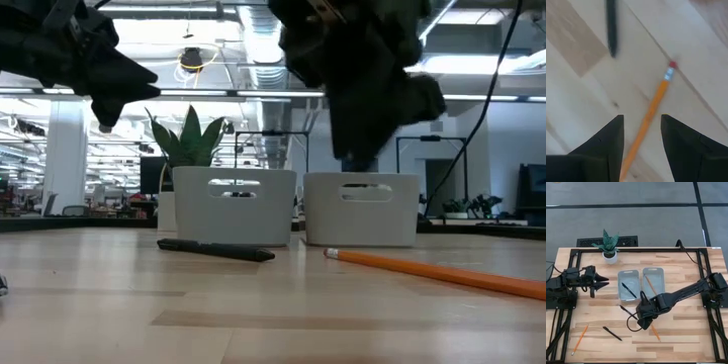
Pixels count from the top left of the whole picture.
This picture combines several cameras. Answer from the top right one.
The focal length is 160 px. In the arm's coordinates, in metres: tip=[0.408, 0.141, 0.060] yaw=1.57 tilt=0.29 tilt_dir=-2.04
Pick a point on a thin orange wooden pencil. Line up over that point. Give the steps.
Thin orange wooden pencil: pixel (649, 114)
Going straight down, the gripper lands at: (653, 95)
Offset right in the image ≈ -0.003 m
Offset up in the image ≈ -0.022 m
Image right, in the arm's axes = (cos(yaw), sin(yaw)) = (cos(1.57), sin(1.57)) = (0.001, 1.000)
Image up, in the arm's axes = (-sin(yaw), cos(yaw)) = (-1.000, 0.001)
Move = offset right × image right + offset up × image up = -0.003 × (0.001, 1.000) + (-0.022) × (-1.000, 0.001) = (0.022, -0.003) m
Target = tip + move = (0.408, 0.141) + (0.022, -0.003) = (0.430, 0.138) m
Distance to move = √(0.022² + (-0.003)²) = 0.022 m
Lined up already (within 0.02 m)? 0.022 ≥ 0.02, so no
